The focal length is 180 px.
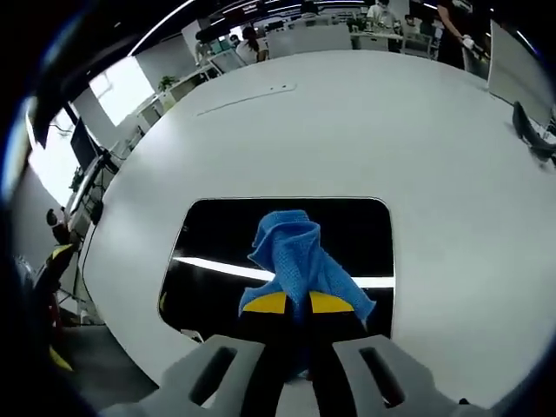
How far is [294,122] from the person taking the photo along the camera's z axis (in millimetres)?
266

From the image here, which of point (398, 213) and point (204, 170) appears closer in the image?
point (398, 213)

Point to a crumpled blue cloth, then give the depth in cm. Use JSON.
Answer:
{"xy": [298, 261], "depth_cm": 10.0}

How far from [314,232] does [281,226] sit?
0.019m

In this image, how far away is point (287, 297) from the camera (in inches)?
3.71

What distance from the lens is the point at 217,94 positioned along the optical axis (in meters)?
0.523

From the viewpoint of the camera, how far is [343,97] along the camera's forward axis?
284 mm

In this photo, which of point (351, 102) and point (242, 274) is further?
point (351, 102)

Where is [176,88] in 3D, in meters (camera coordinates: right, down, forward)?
(-2.312, -2.566, 2.621)

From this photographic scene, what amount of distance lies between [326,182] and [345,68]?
1.538ft

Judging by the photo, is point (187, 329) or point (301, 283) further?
point (187, 329)

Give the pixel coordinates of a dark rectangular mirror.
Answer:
(225, 243)

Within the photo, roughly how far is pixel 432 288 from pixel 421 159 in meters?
0.150

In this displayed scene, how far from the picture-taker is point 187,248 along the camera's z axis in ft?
0.595

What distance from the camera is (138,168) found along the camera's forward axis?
1.301 feet

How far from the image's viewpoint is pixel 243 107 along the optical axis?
14.21 inches

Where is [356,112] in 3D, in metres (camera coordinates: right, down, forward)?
(0.110, -0.158, 0.247)

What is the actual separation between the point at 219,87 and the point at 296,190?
0.705m

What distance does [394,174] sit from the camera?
17.0 cm
